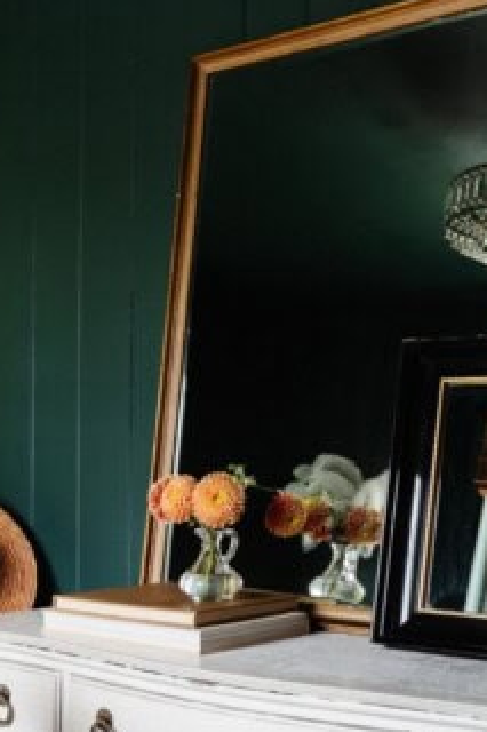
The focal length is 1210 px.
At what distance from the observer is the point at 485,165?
2099 mm

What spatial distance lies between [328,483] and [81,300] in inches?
35.1

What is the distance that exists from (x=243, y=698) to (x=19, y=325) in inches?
58.9

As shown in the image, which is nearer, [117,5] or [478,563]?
[478,563]

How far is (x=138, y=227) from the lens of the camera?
2720mm

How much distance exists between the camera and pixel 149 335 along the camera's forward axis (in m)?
2.66

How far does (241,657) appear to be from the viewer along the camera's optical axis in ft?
6.10

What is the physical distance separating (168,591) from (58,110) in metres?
1.29

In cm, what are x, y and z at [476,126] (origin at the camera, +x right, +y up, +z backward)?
(40, 41, -212)

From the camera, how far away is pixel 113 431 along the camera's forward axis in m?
2.72

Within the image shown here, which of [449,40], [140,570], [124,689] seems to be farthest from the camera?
[140,570]

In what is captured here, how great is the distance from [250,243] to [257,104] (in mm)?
282

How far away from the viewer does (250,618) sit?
201cm

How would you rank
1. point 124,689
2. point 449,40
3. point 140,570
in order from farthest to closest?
point 140,570, point 449,40, point 124,689

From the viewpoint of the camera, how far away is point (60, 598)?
82.6 inches

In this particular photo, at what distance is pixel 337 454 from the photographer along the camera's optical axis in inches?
87.4

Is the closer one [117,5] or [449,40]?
[449,40]

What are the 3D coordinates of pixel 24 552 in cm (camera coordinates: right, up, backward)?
(-52, -44, -284)

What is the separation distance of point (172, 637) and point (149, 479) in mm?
735

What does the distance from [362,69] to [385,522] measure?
88cm

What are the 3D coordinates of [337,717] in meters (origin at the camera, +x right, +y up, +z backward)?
(0.13, -0.47, -1.60)

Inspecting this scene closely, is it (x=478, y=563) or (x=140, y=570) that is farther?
(x=140, y=570)

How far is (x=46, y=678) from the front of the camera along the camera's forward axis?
1.95 metres
